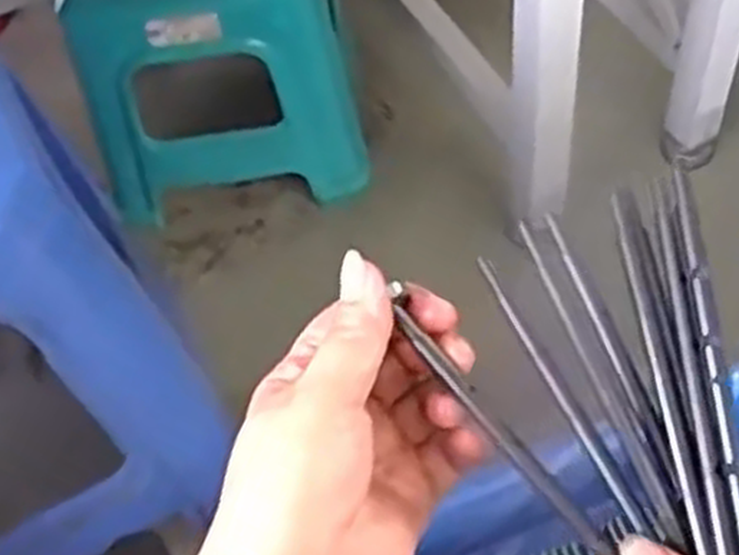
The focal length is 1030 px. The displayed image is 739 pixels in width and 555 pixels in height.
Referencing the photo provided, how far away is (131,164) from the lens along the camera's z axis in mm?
1051

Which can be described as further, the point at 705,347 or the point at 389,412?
the point at 389,412

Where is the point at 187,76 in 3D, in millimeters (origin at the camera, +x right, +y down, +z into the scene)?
(-208, -230, 1175)

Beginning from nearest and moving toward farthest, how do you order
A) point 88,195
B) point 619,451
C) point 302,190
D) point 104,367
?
point 619,451 < point 104,367 < point 88,195 < point 302,190

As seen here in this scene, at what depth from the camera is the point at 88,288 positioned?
25.62 inches

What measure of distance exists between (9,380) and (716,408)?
82.6 centimetres

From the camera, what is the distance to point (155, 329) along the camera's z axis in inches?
27.91

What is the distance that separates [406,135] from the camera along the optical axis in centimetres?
121.9

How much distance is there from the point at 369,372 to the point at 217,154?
729 millimetres

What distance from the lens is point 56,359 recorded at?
2.218ft

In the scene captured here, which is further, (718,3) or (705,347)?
(718,3)

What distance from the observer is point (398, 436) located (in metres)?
0.41

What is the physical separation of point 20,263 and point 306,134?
0.48 meters

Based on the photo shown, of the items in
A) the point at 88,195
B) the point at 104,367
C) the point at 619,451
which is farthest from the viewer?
the point at 88,195

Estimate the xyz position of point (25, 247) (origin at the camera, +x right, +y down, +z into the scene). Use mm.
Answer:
(-197, -18, 598)

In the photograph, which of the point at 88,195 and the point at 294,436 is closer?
the point at 294,436

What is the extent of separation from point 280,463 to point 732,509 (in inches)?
6.09

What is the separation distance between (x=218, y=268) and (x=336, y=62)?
251 millimetres

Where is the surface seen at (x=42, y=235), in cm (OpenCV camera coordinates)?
(-18.9, -2.4, 60.3)

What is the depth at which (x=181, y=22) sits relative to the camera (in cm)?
91.3

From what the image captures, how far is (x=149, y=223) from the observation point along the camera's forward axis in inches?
43.94

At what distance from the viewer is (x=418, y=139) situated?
122.4cm

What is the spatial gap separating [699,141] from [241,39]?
0.49m
